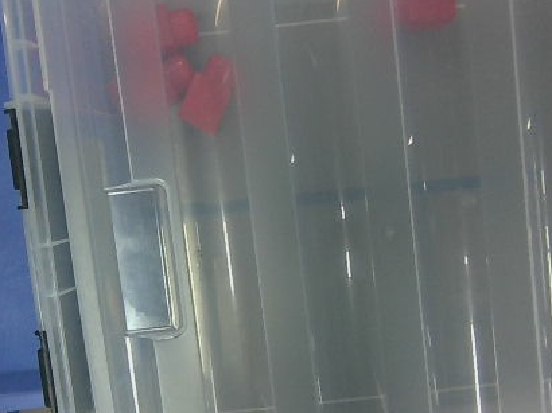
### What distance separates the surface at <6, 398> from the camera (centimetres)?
47.5 centimetres

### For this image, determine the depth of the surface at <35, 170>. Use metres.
0.296 metres

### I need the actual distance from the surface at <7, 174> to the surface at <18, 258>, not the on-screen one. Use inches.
2.7 inches

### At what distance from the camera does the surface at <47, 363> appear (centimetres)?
30.3 centimetres

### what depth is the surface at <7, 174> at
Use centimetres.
48.6 centimetres

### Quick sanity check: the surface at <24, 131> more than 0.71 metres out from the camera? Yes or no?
no

